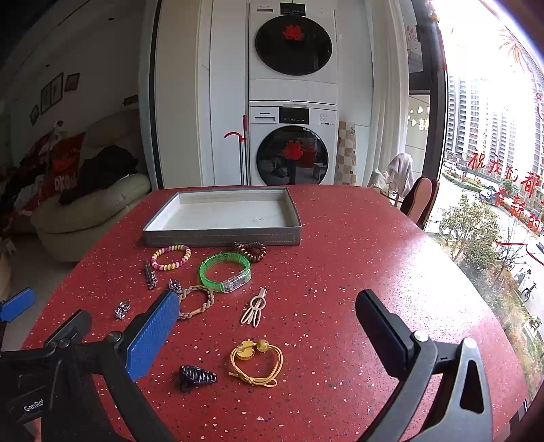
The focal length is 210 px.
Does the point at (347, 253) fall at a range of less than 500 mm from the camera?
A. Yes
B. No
A. Yes
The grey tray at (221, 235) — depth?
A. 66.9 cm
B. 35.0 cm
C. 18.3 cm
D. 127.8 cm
B. 35.0 cm
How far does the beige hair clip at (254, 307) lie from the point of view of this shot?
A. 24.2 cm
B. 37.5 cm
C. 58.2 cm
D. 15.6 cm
A. 24.2 cm
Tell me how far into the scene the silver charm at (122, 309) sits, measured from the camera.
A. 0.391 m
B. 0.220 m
B. 0.220 m
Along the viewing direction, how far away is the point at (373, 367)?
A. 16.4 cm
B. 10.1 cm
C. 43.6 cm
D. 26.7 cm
A. 16.4 cm
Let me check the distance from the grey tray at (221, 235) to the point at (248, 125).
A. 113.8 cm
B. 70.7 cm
A. 113.8 cm
